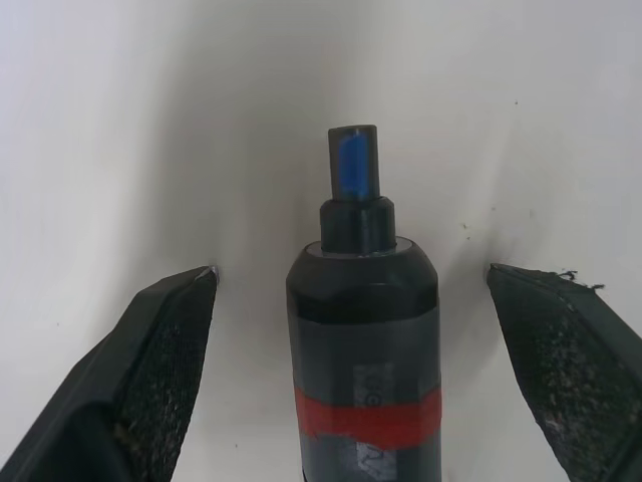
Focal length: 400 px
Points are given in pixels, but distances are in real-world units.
The estimated distance from the spot at pixel (480, 218) to the spot at pixel (312, 274) is 50 millimeters.
The distance from the camera to the spot at pixel (480, 218) is 103 millimeters.
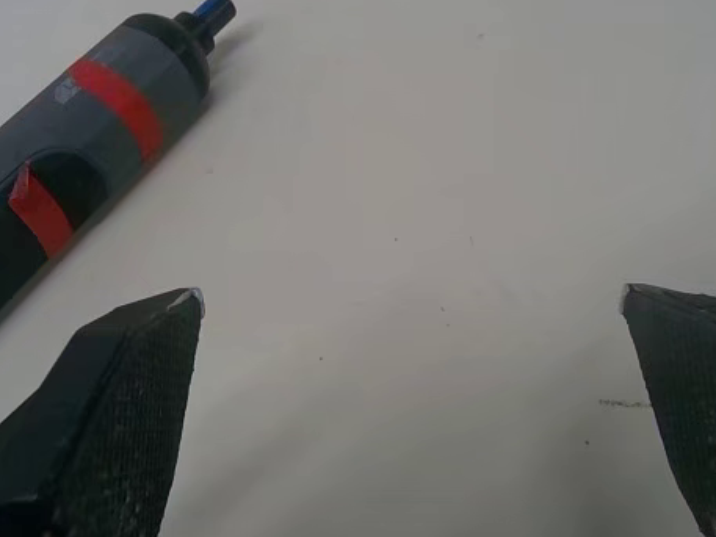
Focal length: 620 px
The estimated distance from the spot at pixel (439, 412) to the spot at pixel (140, 457) is 70 millimeters.
The distance from the camera to the spot at pixel (80, 273) is 172 millimeters.
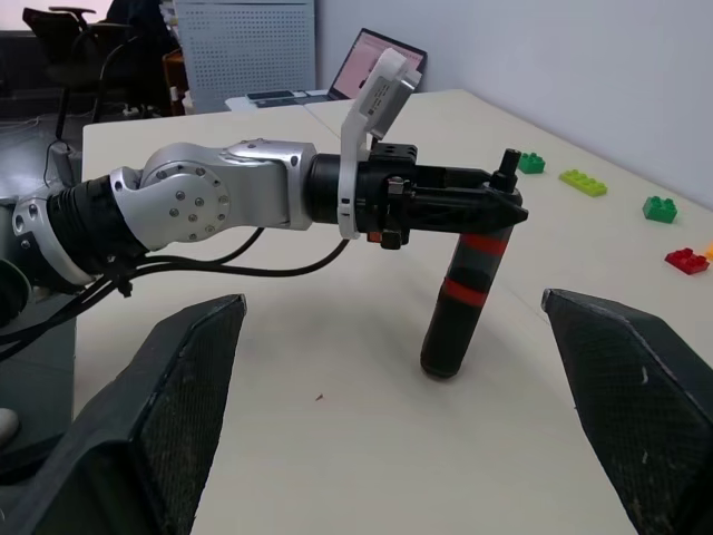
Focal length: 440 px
The estimated distance from the spot at pixel (341, 202) to the spot at pixel (256, 215) is 57 millimeters.
The distance from the camera to the spot at pixel (256, 215) is 283 millimeters.
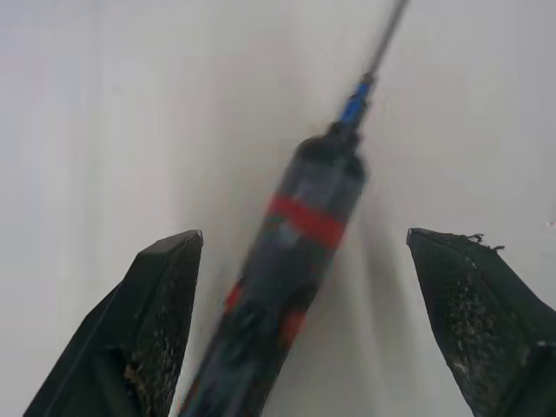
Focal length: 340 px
The estimated distance from the spot at pixel (190, 255) to the spot at pixel (315, 266) is 55 millimeters.
The distance from the camera to the spot at pixel (297, 269) is 129 millimeters.
